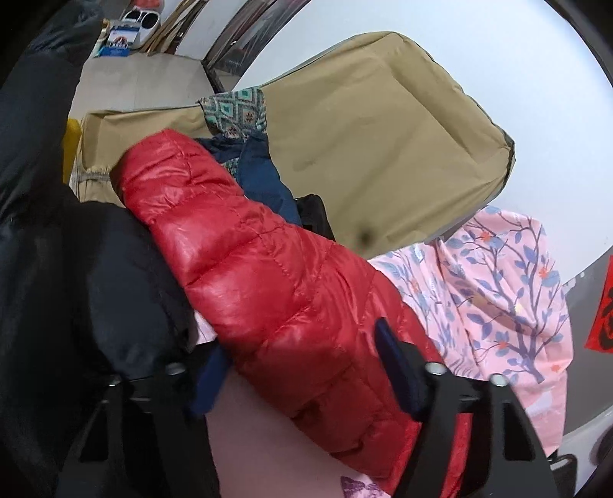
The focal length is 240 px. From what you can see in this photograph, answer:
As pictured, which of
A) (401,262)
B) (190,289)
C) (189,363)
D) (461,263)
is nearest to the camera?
(189,363)

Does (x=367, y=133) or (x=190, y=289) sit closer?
(x=190, y=289)

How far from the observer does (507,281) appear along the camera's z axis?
14.98 inches

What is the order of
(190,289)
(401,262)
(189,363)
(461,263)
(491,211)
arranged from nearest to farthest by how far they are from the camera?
(189,363), (190,289), (401,262), (491,211), (461,263)

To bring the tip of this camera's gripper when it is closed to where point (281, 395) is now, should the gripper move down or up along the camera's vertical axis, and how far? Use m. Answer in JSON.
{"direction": "down", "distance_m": 0.036}

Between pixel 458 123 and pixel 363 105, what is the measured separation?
0.711 feet

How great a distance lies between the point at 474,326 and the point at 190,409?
599mm

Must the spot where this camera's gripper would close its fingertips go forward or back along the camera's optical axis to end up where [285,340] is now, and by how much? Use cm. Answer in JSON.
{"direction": "back", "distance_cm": 2.0}

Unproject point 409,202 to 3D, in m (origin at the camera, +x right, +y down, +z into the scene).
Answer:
(0.203, -0.114, 0.425)

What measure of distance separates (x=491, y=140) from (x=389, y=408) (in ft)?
1.73

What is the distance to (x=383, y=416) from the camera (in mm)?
118

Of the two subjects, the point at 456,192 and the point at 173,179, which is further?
the point at 456,192

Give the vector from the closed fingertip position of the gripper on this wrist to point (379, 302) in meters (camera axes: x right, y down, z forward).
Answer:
(0.054, -0.003, 0.036)

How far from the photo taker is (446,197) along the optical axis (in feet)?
1.29

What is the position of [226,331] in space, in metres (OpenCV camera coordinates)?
(-0.038, 0.033, 0.101)

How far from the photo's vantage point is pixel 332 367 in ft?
0.39

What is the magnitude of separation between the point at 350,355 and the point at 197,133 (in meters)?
0.49

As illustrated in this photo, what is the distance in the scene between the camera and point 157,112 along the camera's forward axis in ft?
1.08

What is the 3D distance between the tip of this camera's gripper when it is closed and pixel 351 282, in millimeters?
46

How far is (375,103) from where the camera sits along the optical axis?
1.369 ft

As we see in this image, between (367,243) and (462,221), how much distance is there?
0.724 feet

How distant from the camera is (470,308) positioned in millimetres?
447

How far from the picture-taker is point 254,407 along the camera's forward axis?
10.6 cm

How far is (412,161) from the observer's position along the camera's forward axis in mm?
417

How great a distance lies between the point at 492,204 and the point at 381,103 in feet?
1.08

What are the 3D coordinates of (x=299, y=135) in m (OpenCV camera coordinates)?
(-0.018, -0.284, 0.482)

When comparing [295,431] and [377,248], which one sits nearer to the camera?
[295,431]
